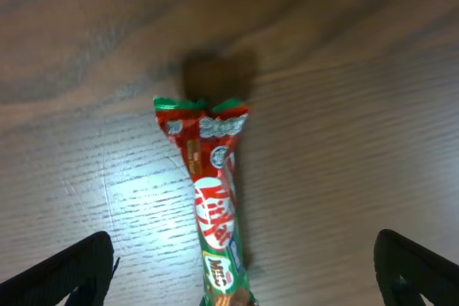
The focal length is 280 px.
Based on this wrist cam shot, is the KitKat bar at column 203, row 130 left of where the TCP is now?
yes
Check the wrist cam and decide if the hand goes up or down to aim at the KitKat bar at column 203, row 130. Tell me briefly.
Head up to aim at the KitKat bar at column 203, row 130.
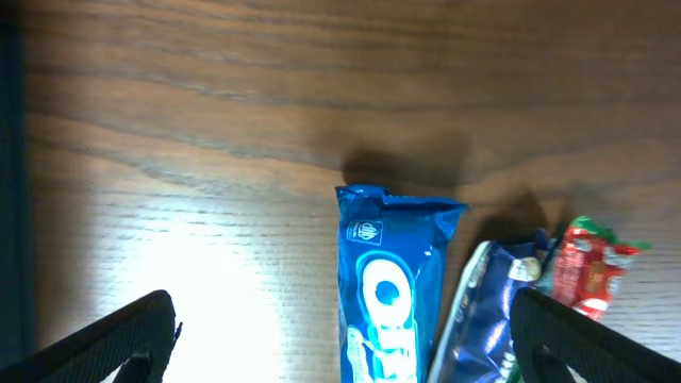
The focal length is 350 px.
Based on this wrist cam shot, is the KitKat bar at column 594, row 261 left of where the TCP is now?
no
